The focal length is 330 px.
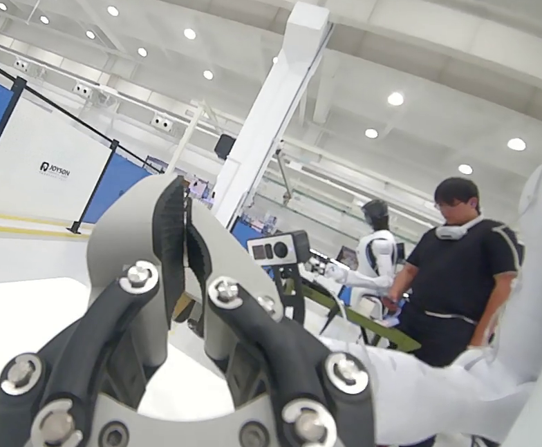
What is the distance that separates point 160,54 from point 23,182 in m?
6.481

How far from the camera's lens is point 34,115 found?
2226 millimetres

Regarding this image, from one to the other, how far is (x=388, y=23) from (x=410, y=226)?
4261 mm

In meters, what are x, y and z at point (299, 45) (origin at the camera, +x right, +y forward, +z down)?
(0.572, 6.417, -3.419)

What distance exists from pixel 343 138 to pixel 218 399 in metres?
8.252

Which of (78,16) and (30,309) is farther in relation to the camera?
(78,16)

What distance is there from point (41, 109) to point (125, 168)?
1.570 metres

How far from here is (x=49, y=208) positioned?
2864 mm

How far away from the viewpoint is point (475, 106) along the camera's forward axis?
287.23 inches

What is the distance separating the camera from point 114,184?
3.739m

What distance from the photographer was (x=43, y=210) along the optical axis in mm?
2798

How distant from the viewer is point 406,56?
7048 millimetres

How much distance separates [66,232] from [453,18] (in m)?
7.549

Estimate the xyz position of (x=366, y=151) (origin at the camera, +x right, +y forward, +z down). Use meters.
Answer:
(2.218, 8.382, -1.711)

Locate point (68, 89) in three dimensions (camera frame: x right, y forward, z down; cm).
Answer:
(-453.3, 658.7, -306.8)

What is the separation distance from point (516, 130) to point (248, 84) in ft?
18.619

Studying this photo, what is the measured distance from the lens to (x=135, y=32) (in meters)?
7.492

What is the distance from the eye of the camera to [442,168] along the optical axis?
844.4 centimetres

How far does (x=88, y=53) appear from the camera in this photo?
22.423ft
